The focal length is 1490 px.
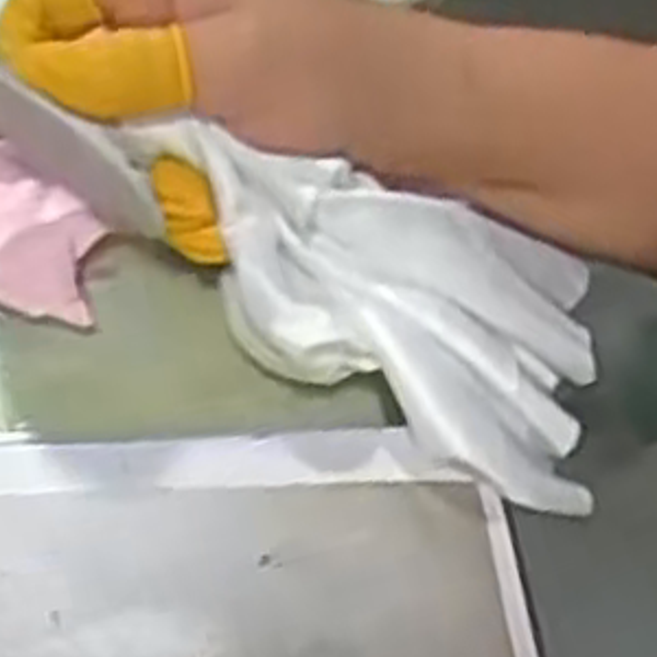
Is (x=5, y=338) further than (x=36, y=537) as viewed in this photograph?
Yes

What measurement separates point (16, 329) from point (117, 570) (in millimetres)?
78

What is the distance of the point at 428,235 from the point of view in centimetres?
36.8

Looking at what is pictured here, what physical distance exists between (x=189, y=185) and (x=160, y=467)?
0.070 metres

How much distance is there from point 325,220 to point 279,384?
4.5cm

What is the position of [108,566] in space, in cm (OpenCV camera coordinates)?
(-5.0, 5.4, 33.6)

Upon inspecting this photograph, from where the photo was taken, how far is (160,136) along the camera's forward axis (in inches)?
14.24

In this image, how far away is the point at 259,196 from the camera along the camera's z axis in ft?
1.193

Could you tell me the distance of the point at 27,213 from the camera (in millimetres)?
401

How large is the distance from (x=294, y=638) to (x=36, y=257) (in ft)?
0.423

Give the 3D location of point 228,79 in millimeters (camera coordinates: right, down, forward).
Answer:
(-24, -59, 356)

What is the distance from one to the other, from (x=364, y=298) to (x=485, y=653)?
0.089m

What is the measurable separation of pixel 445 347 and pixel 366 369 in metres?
0.020

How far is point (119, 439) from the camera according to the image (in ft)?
1.180

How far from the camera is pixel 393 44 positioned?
0.363 m

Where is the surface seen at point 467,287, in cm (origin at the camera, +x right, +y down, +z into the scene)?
(3.4, -1.0, 37.5)

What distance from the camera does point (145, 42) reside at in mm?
353

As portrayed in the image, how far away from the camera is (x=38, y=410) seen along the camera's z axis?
0.364 metres

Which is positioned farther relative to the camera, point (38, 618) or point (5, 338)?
point (5, 338)

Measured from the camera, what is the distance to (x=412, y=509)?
1.160ft
